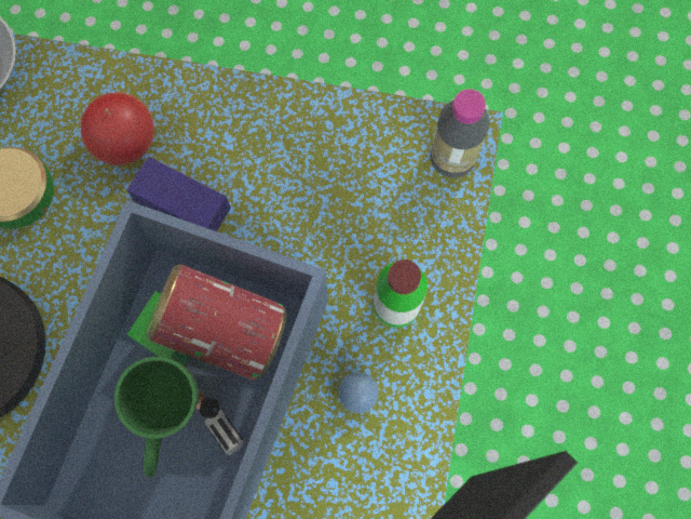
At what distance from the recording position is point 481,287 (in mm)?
1757

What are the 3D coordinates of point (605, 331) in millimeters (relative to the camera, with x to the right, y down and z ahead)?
(510, 141, 1734)

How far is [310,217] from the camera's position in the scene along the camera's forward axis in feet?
3.048

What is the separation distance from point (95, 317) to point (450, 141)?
15.07 inches

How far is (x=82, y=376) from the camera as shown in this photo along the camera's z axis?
2.700ft

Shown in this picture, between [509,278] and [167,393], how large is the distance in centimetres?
107.9

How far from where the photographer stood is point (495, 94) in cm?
187.6

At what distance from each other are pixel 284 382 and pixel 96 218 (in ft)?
1.012

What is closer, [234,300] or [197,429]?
[234,300]

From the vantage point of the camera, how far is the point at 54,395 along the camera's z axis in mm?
767

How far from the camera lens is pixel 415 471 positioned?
856 millimetres

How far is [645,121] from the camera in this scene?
1859 millimetres

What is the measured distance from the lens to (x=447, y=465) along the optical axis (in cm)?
85.8

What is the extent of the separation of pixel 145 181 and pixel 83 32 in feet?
3.821

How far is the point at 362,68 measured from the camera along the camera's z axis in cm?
189.2

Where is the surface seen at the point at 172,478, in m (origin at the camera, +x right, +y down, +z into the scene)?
(-0.171, 0.216, 0.849)

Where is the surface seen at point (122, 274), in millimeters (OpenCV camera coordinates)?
(-217, 14, 836)

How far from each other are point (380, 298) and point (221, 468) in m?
0.232

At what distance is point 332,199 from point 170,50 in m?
1.112
